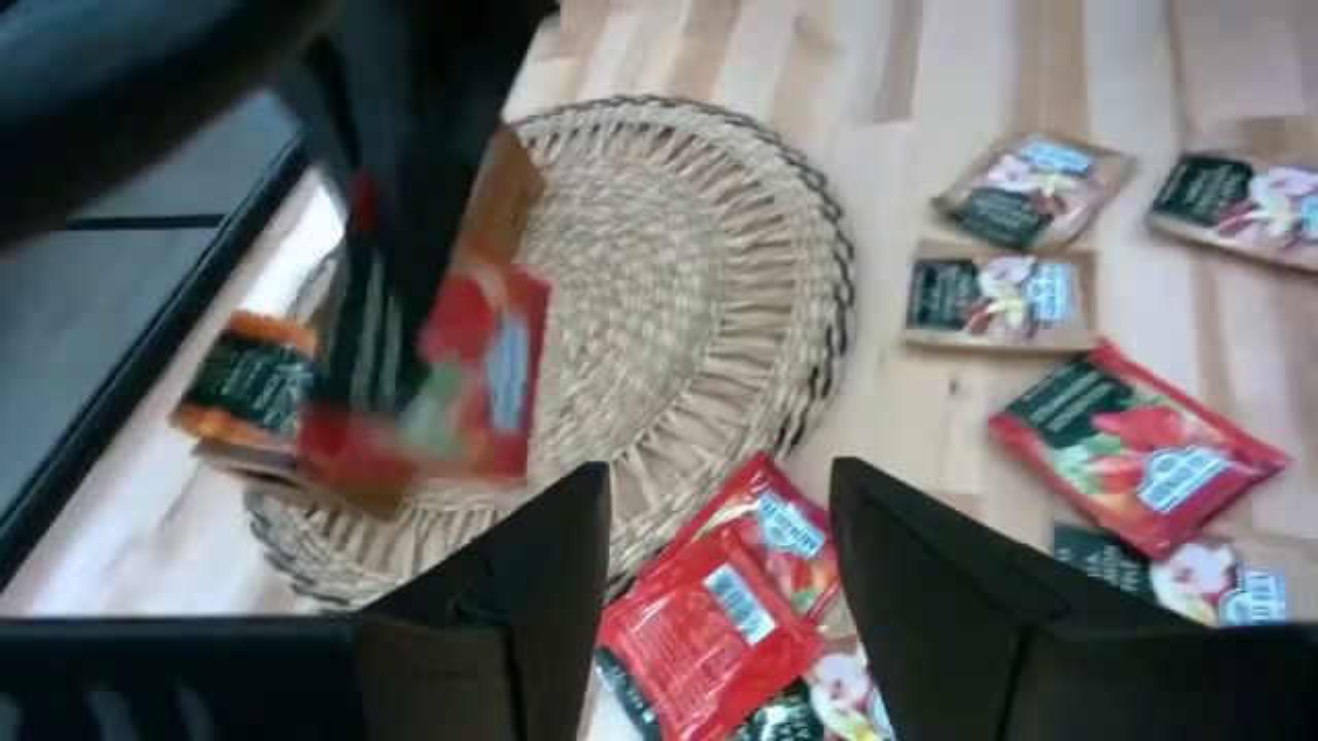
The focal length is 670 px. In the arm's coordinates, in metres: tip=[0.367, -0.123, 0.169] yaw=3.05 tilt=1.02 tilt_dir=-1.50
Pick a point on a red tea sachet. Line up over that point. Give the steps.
Red tea sachet: pixel (775, 521)
Where the gripper would land: (808, 703)
Offset right in the image: about -0.004 m
Offset up in the image: about 0.066 m
Image right, in the arm's axes = (cos(yaw), sin(yaw)) = (cos(3.05), sin(3.05)) = (-0.996, 0.091)
Image up, in the arm's axes = (-sin(yaw), cos(yaw)) = (-0.091, -0.996)
Move = offset right * image right + offset up * image up = -0.004 * (-0.996, 0.091) + 0.066 * (-0.091, -0.996) = (-0.002, -0.066) m
New position = tip + move = (0.367, -0.123) + (-0.002, -0.066) = (0.365, -0.189) m
Distance to move = sqrt((-0.002)^2 + (-0.066)^2) = 0.066 m
Lined up before moving (within 0.02 m)? 0.066 >= 0.02, so no
